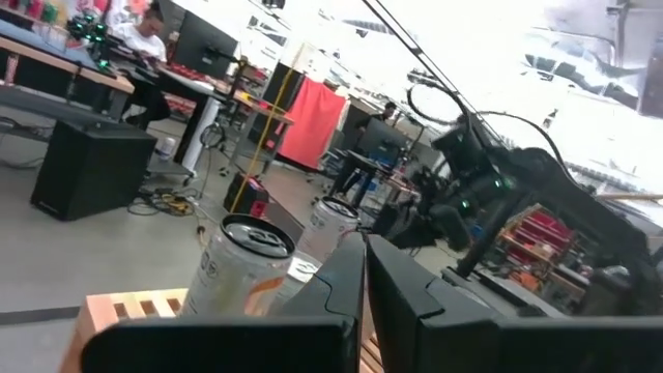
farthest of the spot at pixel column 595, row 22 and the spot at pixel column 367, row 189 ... the spot at pixel column 367, row 189
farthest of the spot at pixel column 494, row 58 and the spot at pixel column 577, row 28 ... the spot at pixel column 494, row 58
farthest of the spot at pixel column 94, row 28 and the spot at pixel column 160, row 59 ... the spot at pixel column 160, row 59
